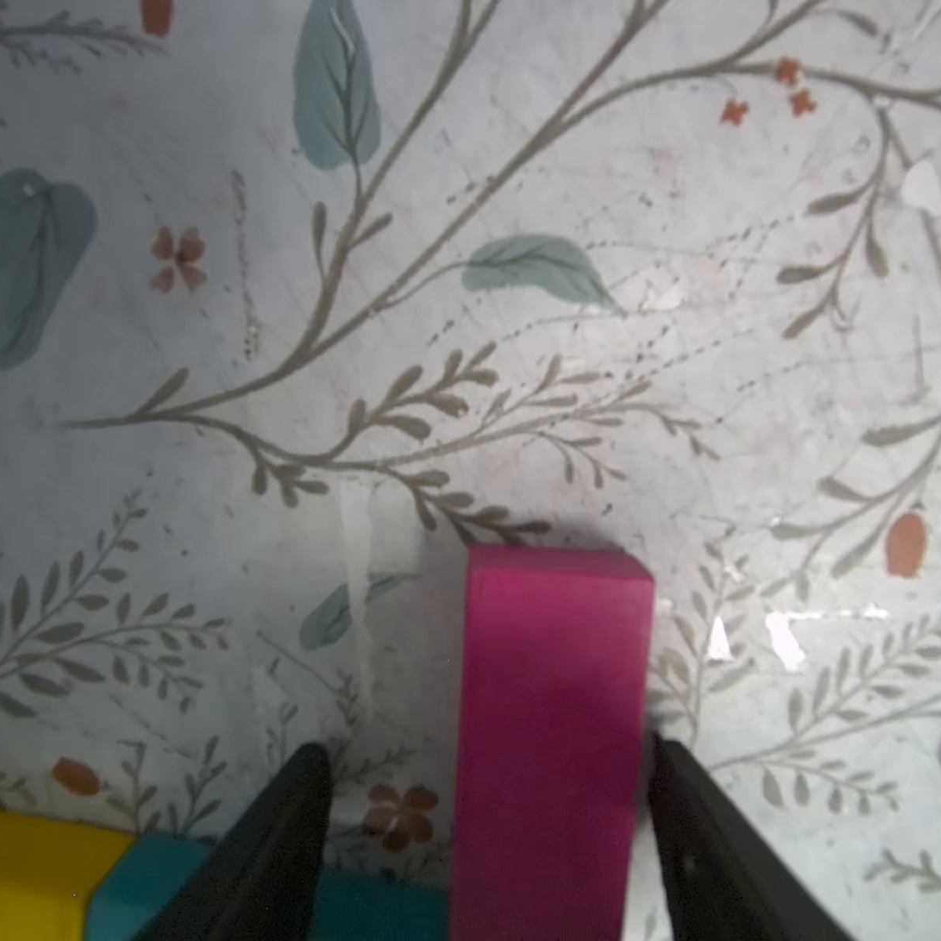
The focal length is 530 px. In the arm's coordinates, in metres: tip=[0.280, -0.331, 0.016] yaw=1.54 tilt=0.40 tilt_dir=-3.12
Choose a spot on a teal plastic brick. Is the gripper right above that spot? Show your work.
Teal plastic brick: pixel (141, 881)
Where the gripper would land: (485, 768)
Error right in the picture ≈ -0.061 m
Error up in the picture ≈ -0.018 m
Picture right, in the arm's axes = (cos(yaw), sin(yaw)) = (cos(1.54), sin(1.54)) = (0.031, 1.000)
Picture up, in the arm's axes = (-sin(yaw), cos(yaw)) = (-1.000, 0.031)
Move = error right × picture right + error up × picture up = -0.061 × (0.031, 1.000) + (-0.018) × (-1.000, 0.031) = (0.016, -0.062) m
New position = tip + move = (0.280, -0.331) + (0.016, -0.062) = (0.296, -0.393) m
Distance to move = √(0.016² + (-0.062)²) = 0.064 m
Lined up (within 0.02 m)? 0.064 ≥ 0.02, so no
